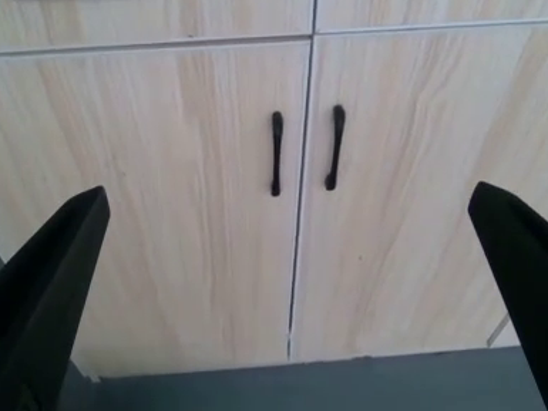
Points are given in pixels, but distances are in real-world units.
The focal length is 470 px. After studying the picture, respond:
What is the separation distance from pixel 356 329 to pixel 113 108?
2.346 ft

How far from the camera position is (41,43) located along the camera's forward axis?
1.501 feet

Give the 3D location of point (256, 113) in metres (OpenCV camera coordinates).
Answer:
(-0.021, -0.110, 0.559)

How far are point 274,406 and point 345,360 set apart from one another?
0.650 feet

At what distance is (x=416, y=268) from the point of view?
854mm

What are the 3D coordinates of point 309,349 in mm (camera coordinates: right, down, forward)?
(80, 329, 1062)

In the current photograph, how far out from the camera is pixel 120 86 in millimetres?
505

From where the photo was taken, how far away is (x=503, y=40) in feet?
1.748

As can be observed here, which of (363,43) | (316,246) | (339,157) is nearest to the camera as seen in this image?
(363,43)

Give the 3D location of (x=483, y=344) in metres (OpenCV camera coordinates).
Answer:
(0.499, 0.335, 1.122)

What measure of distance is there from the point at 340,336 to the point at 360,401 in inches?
5.69

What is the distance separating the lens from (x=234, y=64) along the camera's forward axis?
1.670 feet

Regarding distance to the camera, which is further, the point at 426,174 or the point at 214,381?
the point at 214,381

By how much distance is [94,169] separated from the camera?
58.9cm

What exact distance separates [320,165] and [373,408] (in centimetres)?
62.8

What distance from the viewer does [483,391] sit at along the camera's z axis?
40.07 inches

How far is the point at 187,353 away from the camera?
0.991 metres

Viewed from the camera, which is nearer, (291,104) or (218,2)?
(218,2)

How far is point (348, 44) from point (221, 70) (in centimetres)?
14.0

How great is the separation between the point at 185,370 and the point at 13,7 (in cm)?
84.8

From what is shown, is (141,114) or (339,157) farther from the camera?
(339,157)

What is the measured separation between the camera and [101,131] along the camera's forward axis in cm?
54.5

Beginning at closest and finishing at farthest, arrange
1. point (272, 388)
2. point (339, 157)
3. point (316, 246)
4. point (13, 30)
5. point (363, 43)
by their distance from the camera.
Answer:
point (13, 30), point (363, 43), point (339, 157), point (316, 246), point (272, 388)
